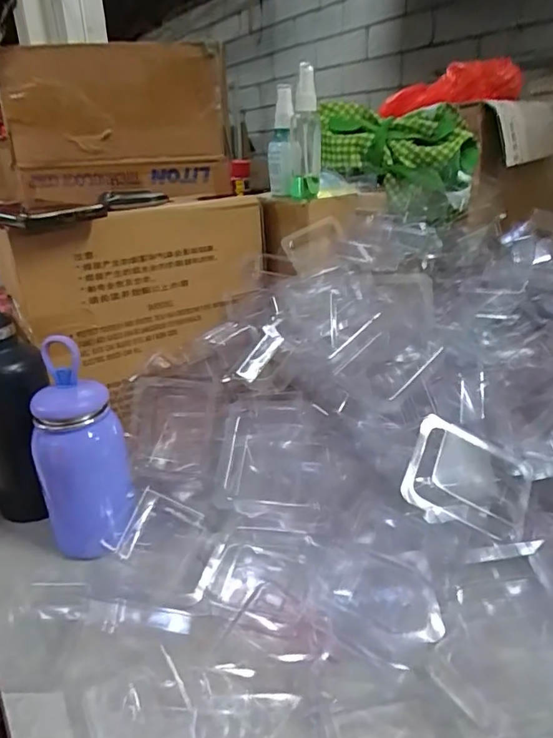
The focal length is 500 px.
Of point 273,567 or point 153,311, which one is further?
point 153,311

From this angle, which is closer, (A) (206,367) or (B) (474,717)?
(B) (474,717)

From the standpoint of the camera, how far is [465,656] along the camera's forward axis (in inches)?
13.35

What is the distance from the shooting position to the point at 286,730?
1.000ft

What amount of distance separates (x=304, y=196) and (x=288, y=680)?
469mm

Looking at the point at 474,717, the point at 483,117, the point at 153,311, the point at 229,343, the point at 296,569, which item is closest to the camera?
the point at 474,717

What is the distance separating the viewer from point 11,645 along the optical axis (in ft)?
1.209

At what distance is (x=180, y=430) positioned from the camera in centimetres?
50.0

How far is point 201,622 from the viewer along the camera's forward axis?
1.182ft

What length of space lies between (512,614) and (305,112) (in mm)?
512

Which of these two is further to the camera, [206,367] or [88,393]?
[206,367]

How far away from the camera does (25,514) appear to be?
49.2 centimetres

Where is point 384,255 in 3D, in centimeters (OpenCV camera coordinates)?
(11.6, -12.2, 53.5)

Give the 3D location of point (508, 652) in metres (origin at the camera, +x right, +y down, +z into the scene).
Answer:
(0.159, 0.194, 0.341)

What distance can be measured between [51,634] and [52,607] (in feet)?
0.082

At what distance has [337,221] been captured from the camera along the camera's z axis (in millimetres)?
576

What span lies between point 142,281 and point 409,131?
0.388 metres

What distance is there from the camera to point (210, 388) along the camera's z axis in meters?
0.533

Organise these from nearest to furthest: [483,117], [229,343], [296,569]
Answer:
[296,569], [229,343], [483,117]

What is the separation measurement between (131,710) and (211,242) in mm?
443

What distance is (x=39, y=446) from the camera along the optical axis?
0.400 m

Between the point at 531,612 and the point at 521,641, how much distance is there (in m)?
0.022

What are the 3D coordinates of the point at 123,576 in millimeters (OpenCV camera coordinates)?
(-124, 168, 403)
